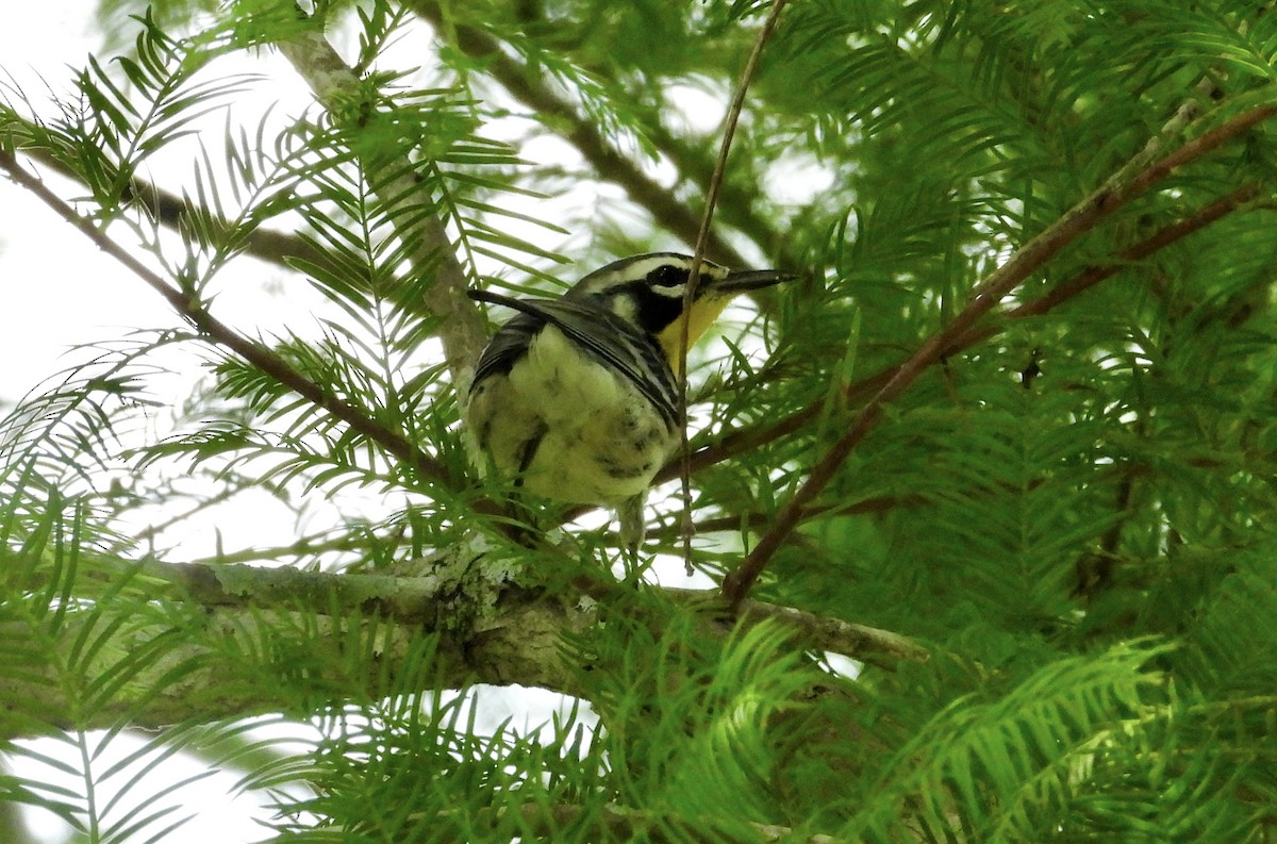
I need the actual distance from the yellow-throated warbler at [595, 381] to the surface at [826, 346], not the on-screen one. In centimeters, please. -> 7 centimetres.
Work out how far the yellow-throated warbler is from the camera's viewpoint. In centimeters, please. -> 37 centimetres.
I want to know how far the surface at [929, 594] is from the camera. In centimeters, please. -> 30 centimetres.
Tell me the distance between the surface at [929, 594] and the surface at [1034, 430]. In centimeters, please. -> 4 centimetres.
What distance is the surface at [1034, 430] from the camera at in centimeters? -> 27 centimetres.
how far away is the surface at [350, 672] from the camera in this shot
In centimeters, please. -> 23 centimetres.
